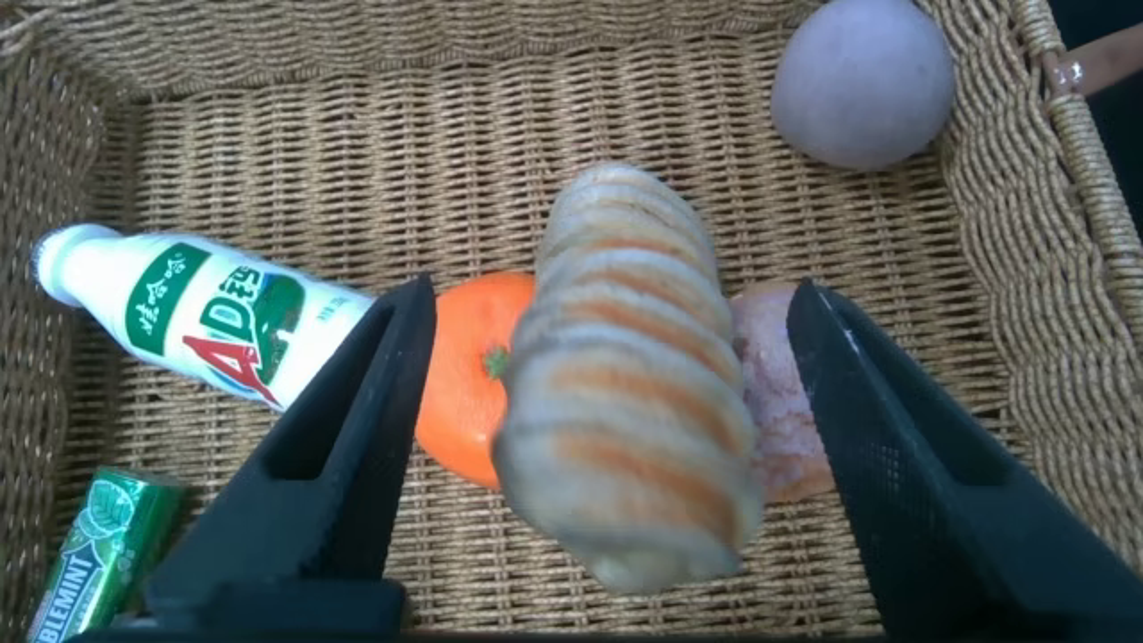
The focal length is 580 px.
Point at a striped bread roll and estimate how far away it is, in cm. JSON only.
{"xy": [629, 445], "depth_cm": 13.3}
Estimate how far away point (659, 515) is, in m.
0.129
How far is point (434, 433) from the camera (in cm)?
18.5
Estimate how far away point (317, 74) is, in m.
0.277
